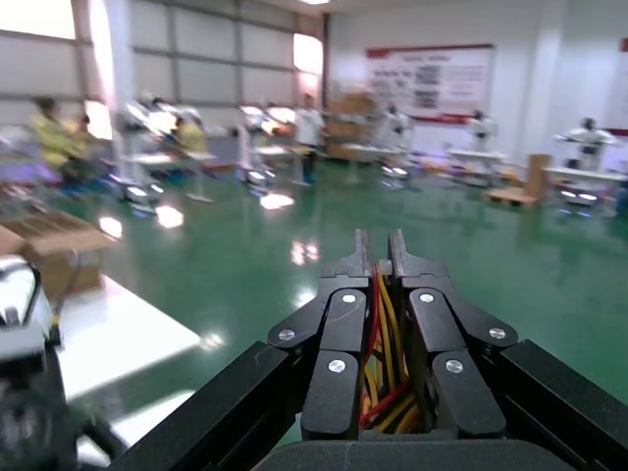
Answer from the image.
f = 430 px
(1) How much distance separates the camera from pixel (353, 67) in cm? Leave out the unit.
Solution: 941
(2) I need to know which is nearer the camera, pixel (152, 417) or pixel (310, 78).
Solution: pixel (152, 417)
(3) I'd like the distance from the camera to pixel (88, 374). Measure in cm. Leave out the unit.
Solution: 138
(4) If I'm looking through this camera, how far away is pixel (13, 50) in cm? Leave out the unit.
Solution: 710
